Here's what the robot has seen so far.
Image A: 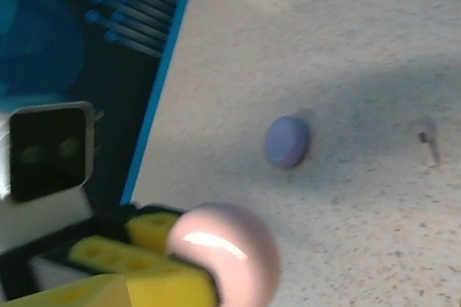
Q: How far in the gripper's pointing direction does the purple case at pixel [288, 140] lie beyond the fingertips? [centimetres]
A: 26.5 centimetres
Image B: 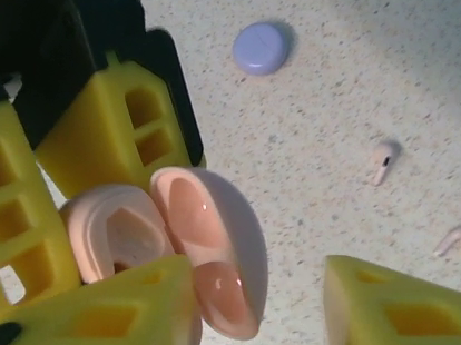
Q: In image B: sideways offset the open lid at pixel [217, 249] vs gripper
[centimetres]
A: 0.9 centimetres left
